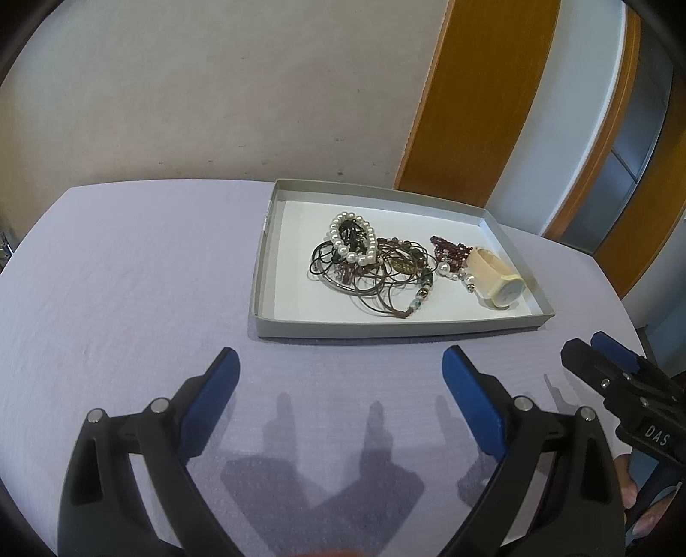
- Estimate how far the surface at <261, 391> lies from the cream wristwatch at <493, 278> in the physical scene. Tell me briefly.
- I get 22.7 centimetres.
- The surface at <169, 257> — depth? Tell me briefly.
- It's about 21.1 centimetres away.
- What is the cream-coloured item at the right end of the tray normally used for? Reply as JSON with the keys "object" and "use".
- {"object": "wristwatch", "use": "telling the time while worn on the wrist"}
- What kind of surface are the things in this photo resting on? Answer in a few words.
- A pale, cloth-covered table
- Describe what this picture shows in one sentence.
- A shallow white box lid holding a tangle of beaded jewellery and a cream watch sits on a pale table, with dark gripper fingers with blue pads in the foreground.
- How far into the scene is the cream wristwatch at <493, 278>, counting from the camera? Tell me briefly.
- The depth is 23.0 centimetres.
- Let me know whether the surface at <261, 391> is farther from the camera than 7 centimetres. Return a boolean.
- true
